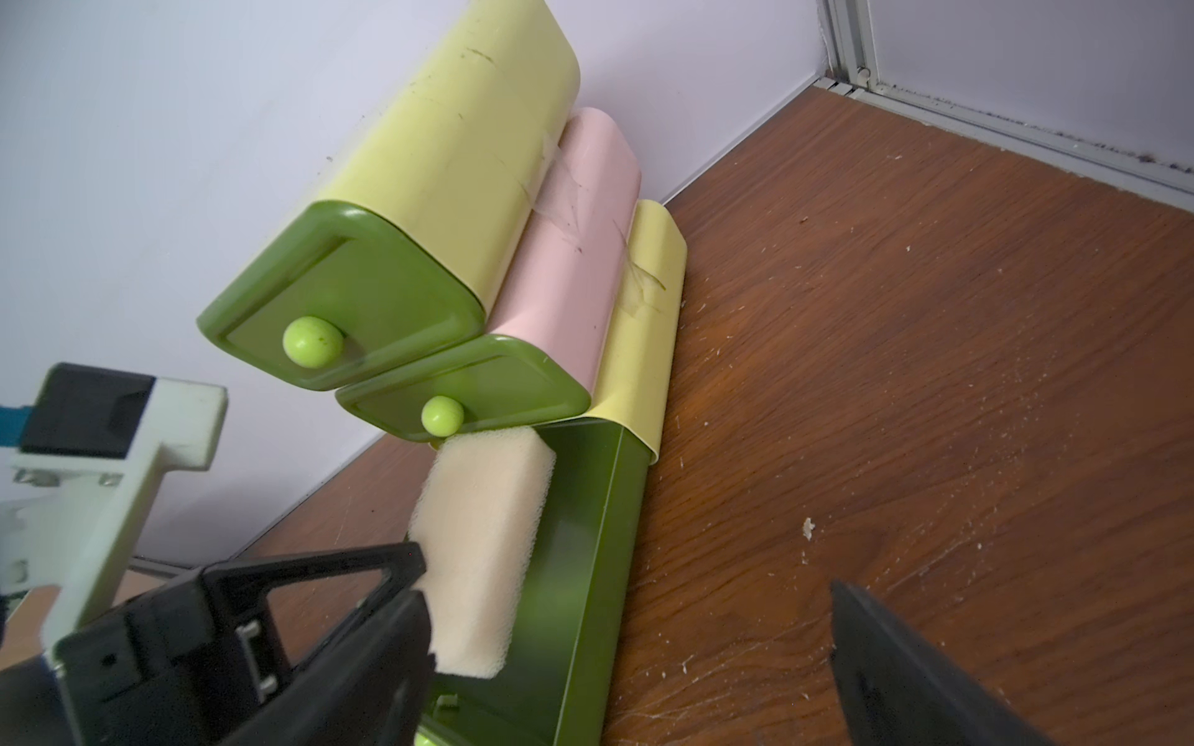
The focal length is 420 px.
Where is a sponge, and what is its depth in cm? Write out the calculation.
Pixel: (474, 521)
Edges: (409, 530), (528, 560)
Size in the image = √((528 - 409)² + (560 - 530)²) = 123 px
True size ≈ 7.5 cm
Distance from the camera = focal length · true size / size in the image = 420 · 7.5 / 123 = 25.6 cm
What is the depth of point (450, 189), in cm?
19.2
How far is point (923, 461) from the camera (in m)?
0.215
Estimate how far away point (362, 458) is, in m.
0.626
